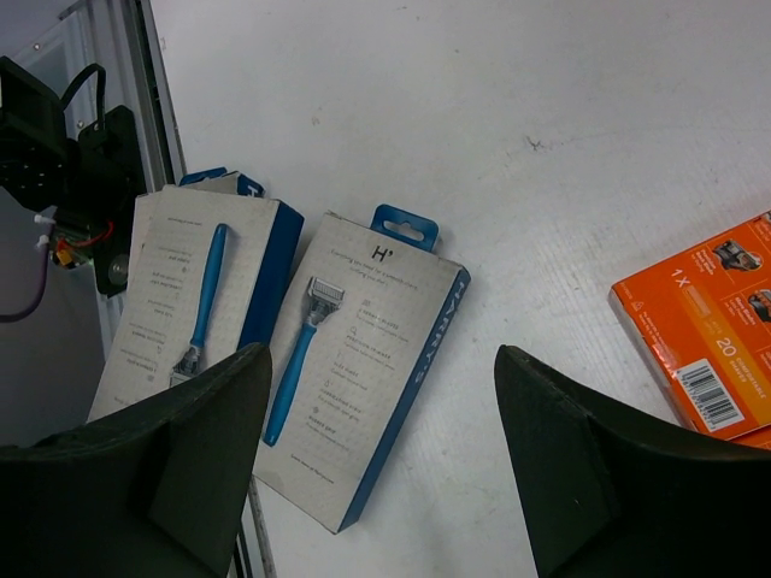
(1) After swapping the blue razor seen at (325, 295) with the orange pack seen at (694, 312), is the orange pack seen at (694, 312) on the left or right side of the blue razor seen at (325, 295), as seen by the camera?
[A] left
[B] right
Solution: A
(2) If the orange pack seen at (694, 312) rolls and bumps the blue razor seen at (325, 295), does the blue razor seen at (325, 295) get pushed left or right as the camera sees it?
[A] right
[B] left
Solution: B
